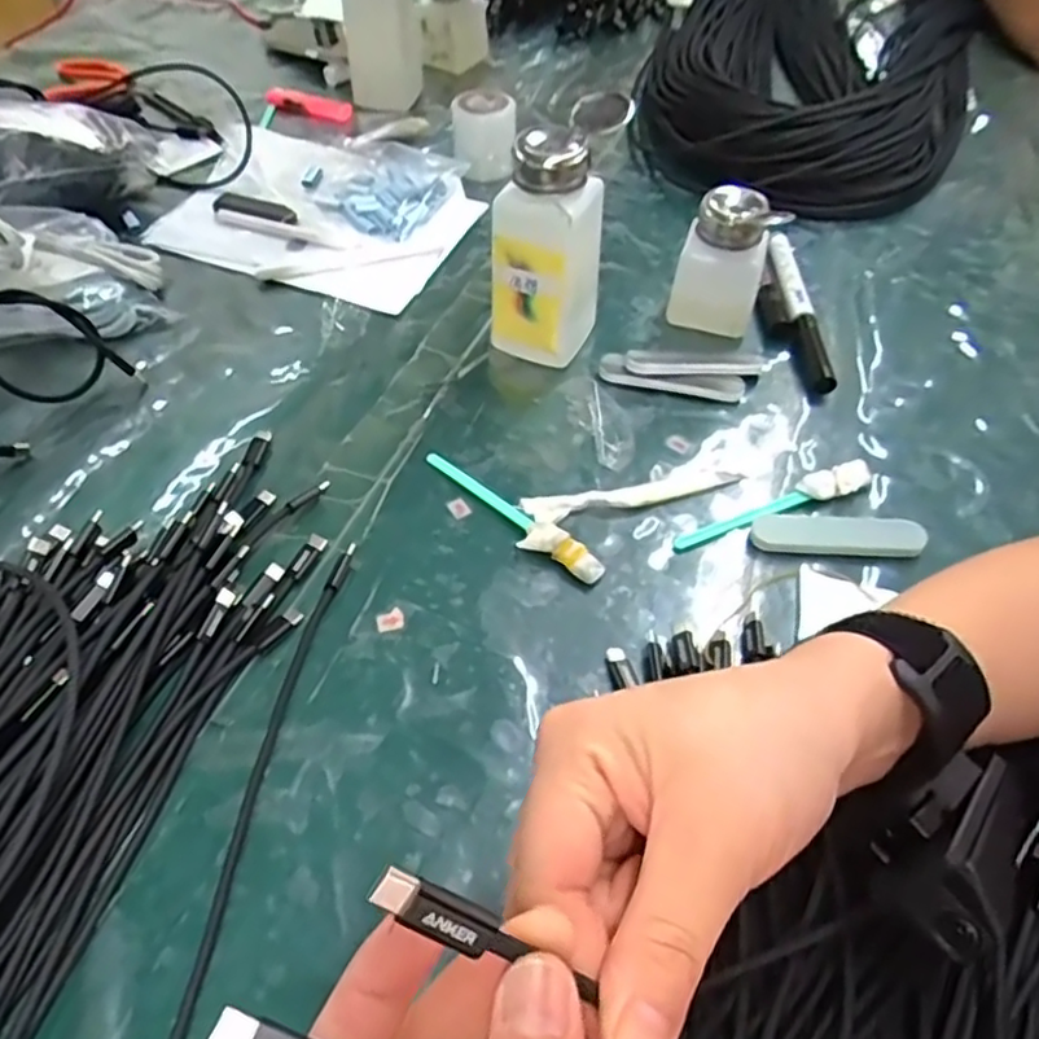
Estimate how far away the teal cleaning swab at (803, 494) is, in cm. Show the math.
Edge pixels: (675, 539), (869, 471)
Real size parallel to the image plane ≈ 10.7 cm
Size in pixels = √((869 − 675)² + (539 − 471)²) = 206 px
Focal length ≈ 770 px
Distance = focal length × real size ÷ size in pixels = 770 × 10.7 ÷ 206 = 40.0 cm
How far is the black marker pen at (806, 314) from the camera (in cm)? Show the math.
Edge pixels: (772, 234), (827, 393)
Real size parallel to the image plane ≈ 10.9 cm
Size in pixels = √((827 − 772)² + (393 − 234)²) = 168 px
Distance = focal length × real size ÷ size in pixels = 770 × 10.9 ÷ 168 = 50.0 cm
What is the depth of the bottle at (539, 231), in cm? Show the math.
Edge pixels: (552, 125), (539, 365)
Real size parallel to the image plane ≈ 13.8 cm
Size in pixels = √((552 − 539)² + (365 − 125)²) = 240 px
Distance = focal length × real size ÷ size in pixels = 770 × 13.8 ÷ 240 = 44.3 cm
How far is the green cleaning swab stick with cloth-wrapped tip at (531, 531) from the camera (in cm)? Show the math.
Edge pixels: (426, 460), (603, 568)
Real size parallel to the image plane ≈ 10.8 cm
Size in pixels = √((603 − 426)² + (568 − 460)²) = 207 px
Distance = focal length × real size ÷ size in pixels = 770 × 10.8 ÷ 207 = 40.2 cm
